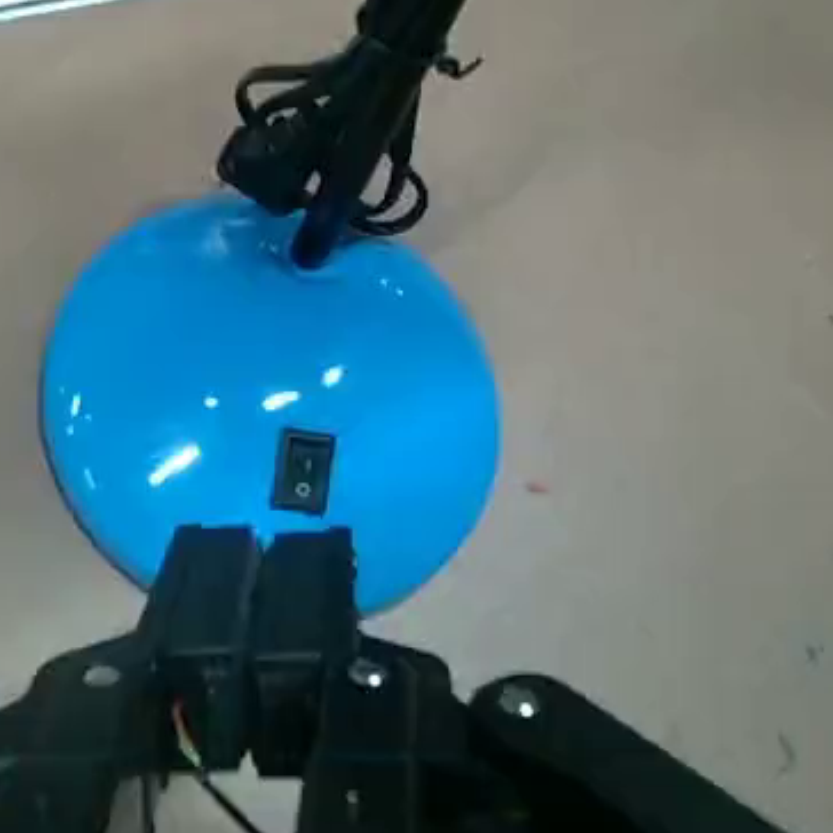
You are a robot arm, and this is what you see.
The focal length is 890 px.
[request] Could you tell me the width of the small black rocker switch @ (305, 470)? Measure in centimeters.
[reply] 1.4
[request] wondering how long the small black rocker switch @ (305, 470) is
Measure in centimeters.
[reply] 2.1
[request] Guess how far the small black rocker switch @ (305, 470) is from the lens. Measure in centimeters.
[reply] 22.7
